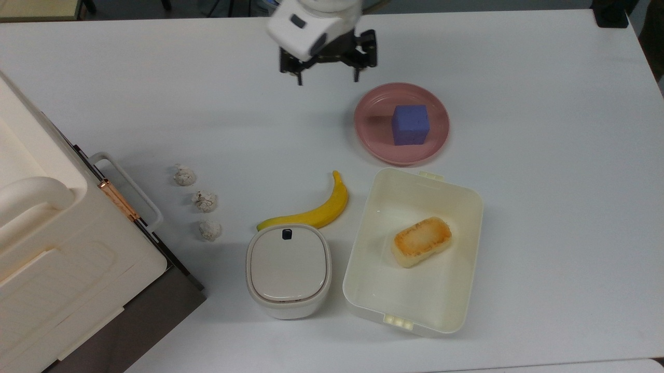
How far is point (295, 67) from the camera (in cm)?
71.2
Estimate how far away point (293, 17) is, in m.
0.562
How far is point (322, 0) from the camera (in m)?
0.534
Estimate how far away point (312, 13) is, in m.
0.557
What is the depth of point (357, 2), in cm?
55.9
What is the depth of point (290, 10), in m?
0.564
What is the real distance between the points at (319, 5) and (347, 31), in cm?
7.6
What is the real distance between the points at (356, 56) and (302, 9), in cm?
18.3
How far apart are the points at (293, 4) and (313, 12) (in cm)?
2.9
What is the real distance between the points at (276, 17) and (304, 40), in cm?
4.8
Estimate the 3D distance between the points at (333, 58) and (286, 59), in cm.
7.2
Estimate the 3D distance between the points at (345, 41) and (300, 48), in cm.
9.3
